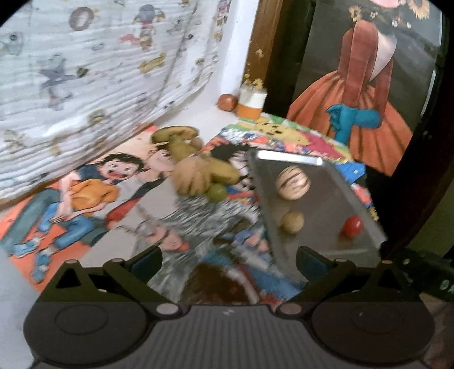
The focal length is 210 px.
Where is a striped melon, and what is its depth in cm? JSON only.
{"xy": [292, 183], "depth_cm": 30.1}
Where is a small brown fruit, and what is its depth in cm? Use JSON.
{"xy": [292, 222], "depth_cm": 25.8}
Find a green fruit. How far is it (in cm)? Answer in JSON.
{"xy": [217, 192], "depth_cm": 28.1}
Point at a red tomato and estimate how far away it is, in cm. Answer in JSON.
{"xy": [352, 226], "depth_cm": 26.5}
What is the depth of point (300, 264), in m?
0.126
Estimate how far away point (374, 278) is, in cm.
6.8
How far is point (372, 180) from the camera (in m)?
0.857
